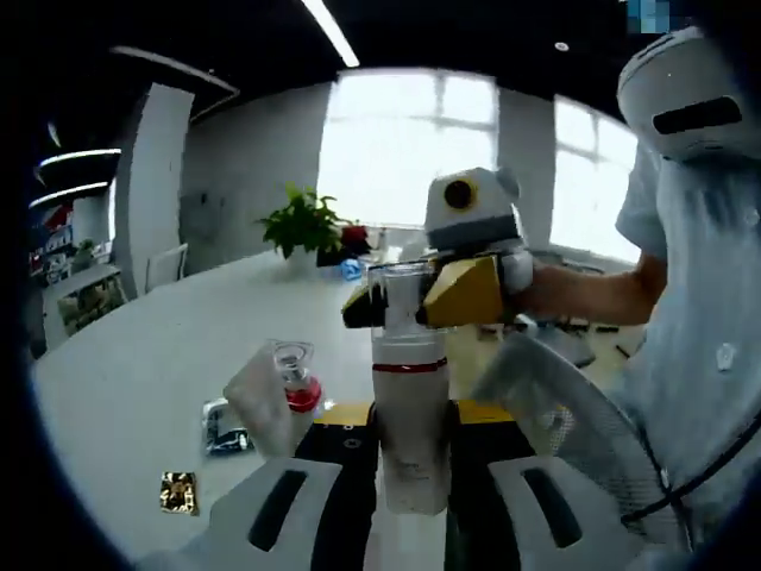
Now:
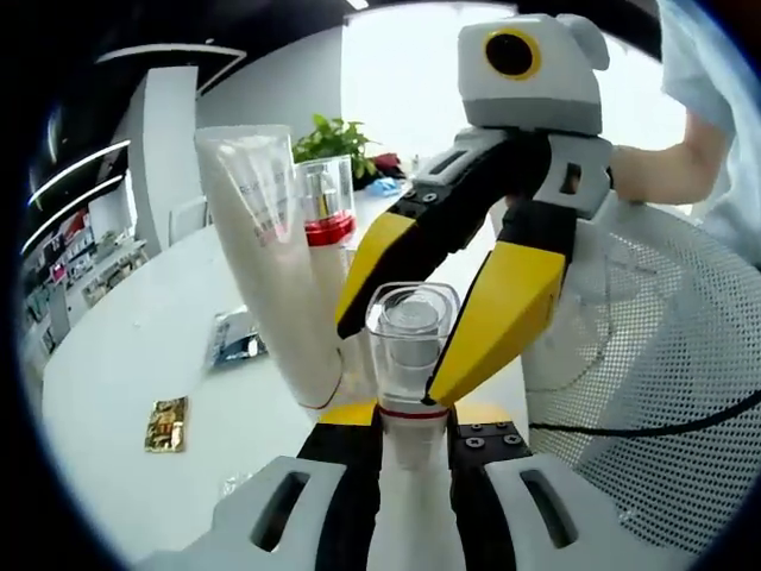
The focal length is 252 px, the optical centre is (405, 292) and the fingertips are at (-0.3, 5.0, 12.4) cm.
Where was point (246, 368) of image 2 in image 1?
[239, 458]
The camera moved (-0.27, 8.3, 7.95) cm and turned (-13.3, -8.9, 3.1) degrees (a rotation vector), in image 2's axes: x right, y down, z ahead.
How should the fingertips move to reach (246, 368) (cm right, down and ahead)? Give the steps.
Same point in image 1: (239, 458)
Lens distortion: too large to triangulate
Depth ≈ 20.0 cm
Right of the camera ≈ -15.3 cm
Down from the camera ≈ 7.2 cm
From the fingertips = (right, down, depth) - fingertips = (-15.3, 7.2, 20.0) - (-0.3, 5.0, 12.4) = (-15.0, 2.2, 7.6) cm
Between the fingers? no
